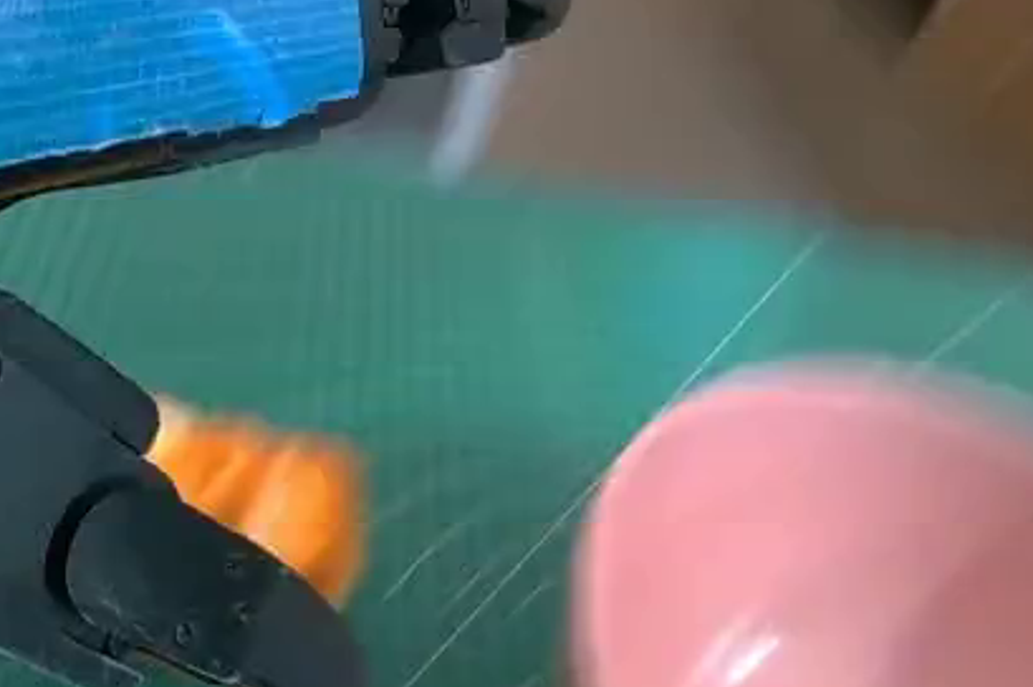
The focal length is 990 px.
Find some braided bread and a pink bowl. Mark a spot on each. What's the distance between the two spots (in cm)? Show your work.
Braided bread: at (266, 496), depth ≈ 27.6 cm
Pink bowl: at (885, 635), depth ≈ 28.7 cm
Gap across the image ≈ 18.4 cm
Depth gap = 28.7 - 27.6 = 1.1 cm
Straight-line distance = sqrt(gap across the image^2 + depth gap^2) = sqrt(18.4^2 + 1.1^2) = 18.4 cm
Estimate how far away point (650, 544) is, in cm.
24.3
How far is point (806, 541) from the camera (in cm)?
28.0
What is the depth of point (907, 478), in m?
0.273
